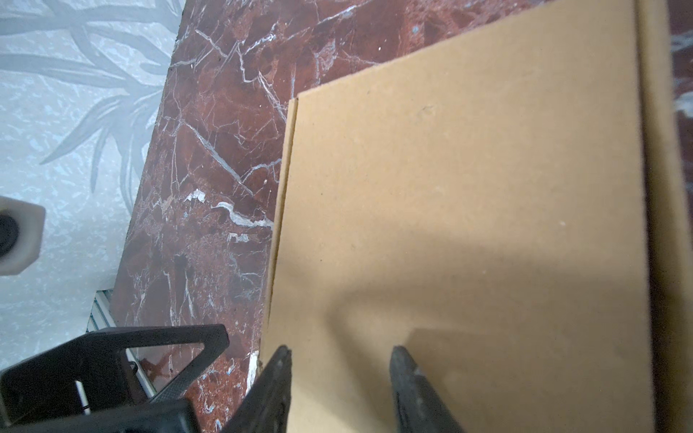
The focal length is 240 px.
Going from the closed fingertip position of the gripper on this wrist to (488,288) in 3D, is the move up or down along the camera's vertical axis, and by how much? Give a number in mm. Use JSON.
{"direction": "up", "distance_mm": 28}

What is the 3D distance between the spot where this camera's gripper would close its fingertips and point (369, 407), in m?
0.027

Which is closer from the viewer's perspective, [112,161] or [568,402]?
[568,402]

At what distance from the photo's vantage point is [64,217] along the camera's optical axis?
43.6 centimetres

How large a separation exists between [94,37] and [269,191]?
1.570 ft

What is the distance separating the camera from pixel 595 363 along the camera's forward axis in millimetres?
68

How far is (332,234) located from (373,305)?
1.49 inches

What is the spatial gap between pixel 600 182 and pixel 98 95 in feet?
2.146

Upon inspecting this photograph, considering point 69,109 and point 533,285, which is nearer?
point 533,285

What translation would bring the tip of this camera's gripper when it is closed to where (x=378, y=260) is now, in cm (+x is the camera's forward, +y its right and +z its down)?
(1.3, 1.9, -3.3)

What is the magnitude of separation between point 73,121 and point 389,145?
0.584 m

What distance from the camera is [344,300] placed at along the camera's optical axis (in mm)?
114

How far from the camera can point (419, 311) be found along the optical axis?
95 millimetres

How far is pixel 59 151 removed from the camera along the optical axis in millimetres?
415

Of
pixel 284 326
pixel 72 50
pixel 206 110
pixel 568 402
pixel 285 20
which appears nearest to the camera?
pixel 568 402

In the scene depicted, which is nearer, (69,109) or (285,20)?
(285,20)

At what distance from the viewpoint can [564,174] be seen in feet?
0.252

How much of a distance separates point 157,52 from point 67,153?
24.2 centimetres

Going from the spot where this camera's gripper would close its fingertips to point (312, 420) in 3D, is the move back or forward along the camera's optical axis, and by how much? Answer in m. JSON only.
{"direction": "forward", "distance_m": 0.019}

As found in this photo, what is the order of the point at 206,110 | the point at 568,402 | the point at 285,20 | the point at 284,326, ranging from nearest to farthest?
the point at 568,402 < the point at 284,326 < the point at 285,20 < the point at 206,110

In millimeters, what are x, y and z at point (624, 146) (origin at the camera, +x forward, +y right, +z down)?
(71, 84, -20)

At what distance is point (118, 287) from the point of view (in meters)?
0.426

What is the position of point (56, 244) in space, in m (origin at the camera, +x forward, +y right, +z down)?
(0.436, -0.502, 0.043)

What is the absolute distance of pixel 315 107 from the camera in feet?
0.472

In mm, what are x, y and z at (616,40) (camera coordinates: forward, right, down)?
(76, 87, -52)

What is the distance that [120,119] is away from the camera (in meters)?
0.467

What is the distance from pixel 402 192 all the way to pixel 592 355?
7.4 centimetres
